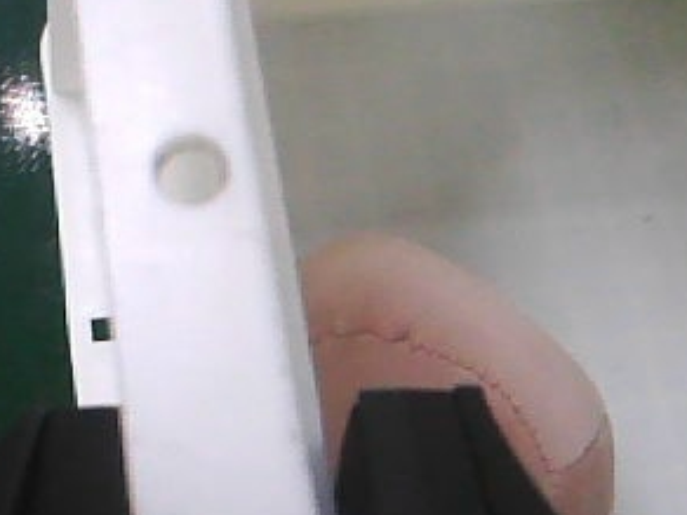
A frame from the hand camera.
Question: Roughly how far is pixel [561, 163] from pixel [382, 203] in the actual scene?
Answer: Estimated: 5.8 cm.

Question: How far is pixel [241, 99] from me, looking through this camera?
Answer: Approximately 10.5 cm.

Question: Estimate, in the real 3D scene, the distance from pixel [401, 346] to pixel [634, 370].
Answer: approx 11.4 cm

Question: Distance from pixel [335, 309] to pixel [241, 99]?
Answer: My estimate is 16.3 cm.

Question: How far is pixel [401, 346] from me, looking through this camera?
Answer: It's roughly 25.5 cm from the lens.

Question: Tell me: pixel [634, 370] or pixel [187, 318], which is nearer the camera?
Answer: pixel [187, 318]

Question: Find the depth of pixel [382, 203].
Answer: Looks like 34.4 cm.

